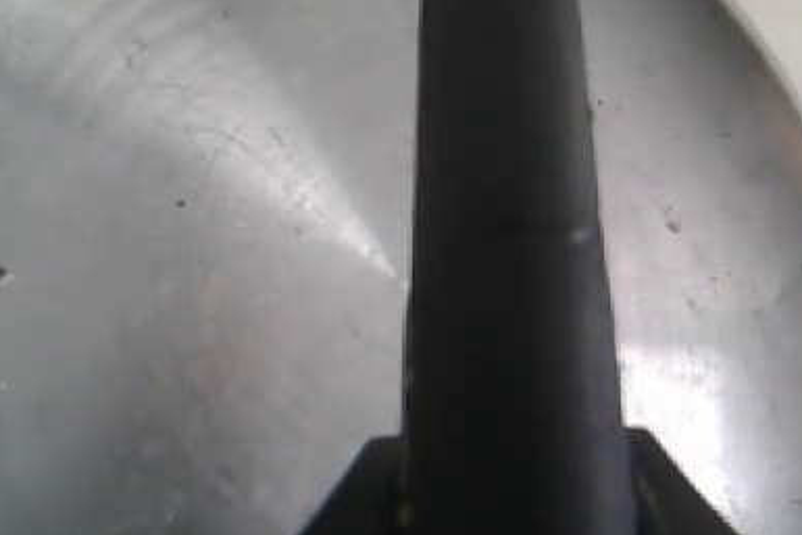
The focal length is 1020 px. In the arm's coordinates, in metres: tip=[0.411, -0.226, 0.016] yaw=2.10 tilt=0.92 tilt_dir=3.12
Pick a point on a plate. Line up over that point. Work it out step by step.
Plate: at (144, 298)
Where the gripper would land: (363, 530)
Offset right in the picture ≈ -0.035 m
Offset up in the picture ≈ 0.030 m
Picture right, in the arm's axes = (cos(yaw), sin(yaw)) = (cos(2.10), sin(2.10)) = (-0.505, 0.863)
Picture up, in the arm's axes = (-sin(yaw), cos(yaw)) = (-0.863, -0.505)
Move = offset right × picture right + offset up × picture up = -0.035 × (-0.505, 0.863) + 0.030 × (-0.863, -0.505) = (-0.008, -0.045) m
New position = tip + move = (0.411, -0.226) + (-0.008, -0.045) = (0.403, -0.271) m
Length of the move = √((-0.008)² + (-0.045)²) = 0.046 m
Already lined up (within 0.02 m)? 0.046 ≥ 0.02, so no
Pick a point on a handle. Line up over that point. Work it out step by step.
Handle: at (511, 255)
Where the gripper would land: (363, 530)
Offset right in the picture ≈ -0.021 m (as if seen from straight overhead; perspective puts the point's pixel right of the landing spot)
Offset up in the picture ≈ 0.018 m
Picture right, in the arm's axes = (cos(yaw), sin(yaw)) = (cos(2.10), sin(2.10)) = (-0.505, 0.863)
Picture up, in the arm's axes = (-sin(yaw), cos(yaw)) = (-0.863, -0.505)
Move = offset right × picture right + offset up × picture up = -0.021 × (-0.505, 0.863) + 0.018 × (-0.863, -0.505) = (-0.005, -0.027) m
New position = tip + move = (0.411, -0.226) + (-0.005, -0.027) = (0.406, -0.253) m
Length of the move = √((-0.005)² + (-0.027)²) = 0.027 m
Already lined up (within 0.02 m)? 0.027 ≥ 0.02, so no
